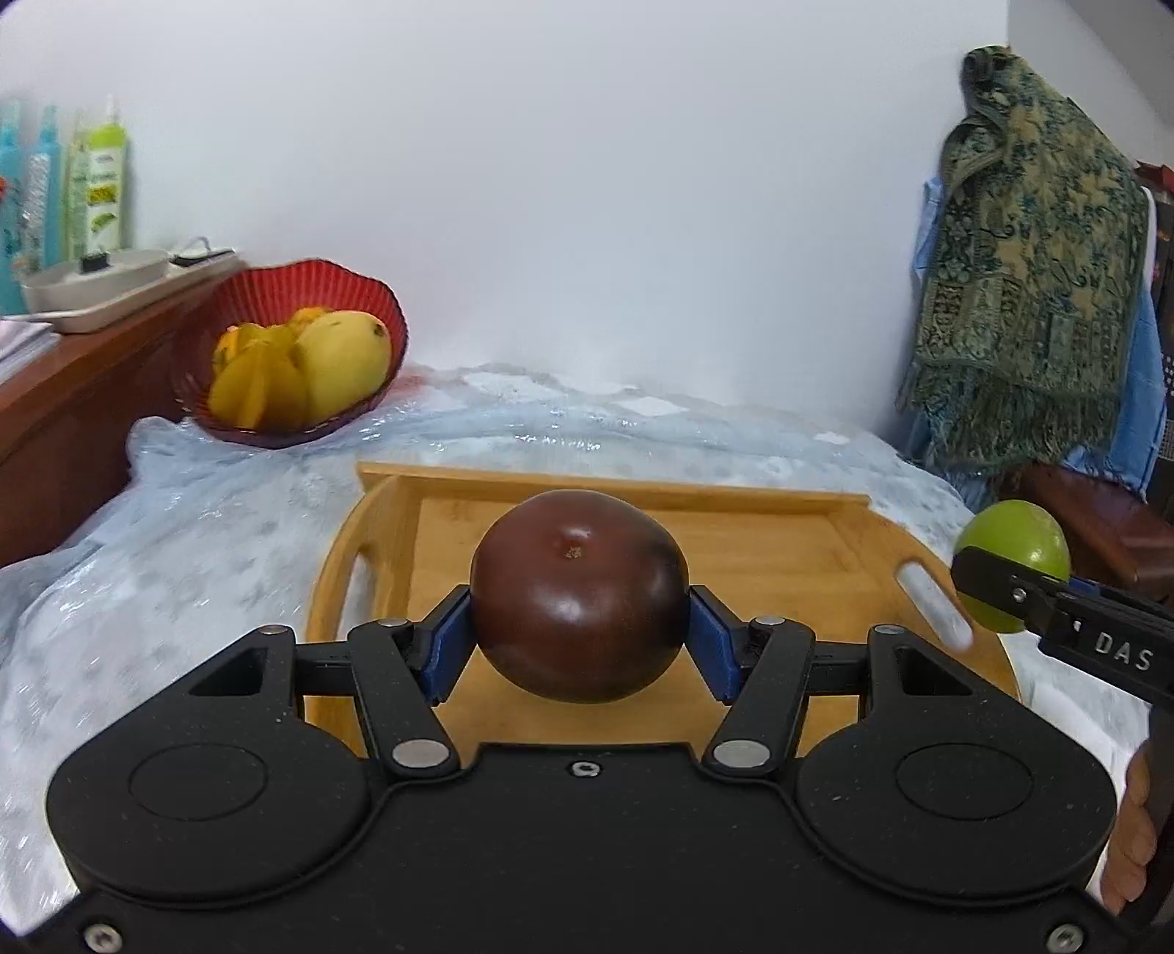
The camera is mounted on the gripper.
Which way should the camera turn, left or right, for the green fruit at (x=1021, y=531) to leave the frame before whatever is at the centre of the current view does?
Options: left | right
left
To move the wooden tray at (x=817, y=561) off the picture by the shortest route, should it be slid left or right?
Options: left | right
right
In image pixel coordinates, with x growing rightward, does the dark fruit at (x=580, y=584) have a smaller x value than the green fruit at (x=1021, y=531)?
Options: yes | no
yes
